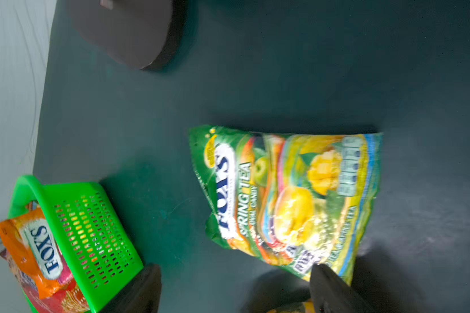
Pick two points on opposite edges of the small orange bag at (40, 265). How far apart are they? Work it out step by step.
Real span ≈ 15.3 cm
Endpoints: (18, 217), (54, 293)
Span in the image = √((54 - 18)² + (293 - 217)²) = 84 px
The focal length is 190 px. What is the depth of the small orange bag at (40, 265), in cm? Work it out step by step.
Distance = focal length × real span / span in the image = 190 × 15.3 / 84 = 34.6 cm
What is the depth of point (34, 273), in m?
0.358
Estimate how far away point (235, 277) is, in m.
0.247
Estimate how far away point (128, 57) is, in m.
0.242
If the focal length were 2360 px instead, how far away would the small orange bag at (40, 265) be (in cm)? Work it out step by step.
Distance = focal length × real span / span in the image = 2360 × 15.3 / 84 = 429.9 cm
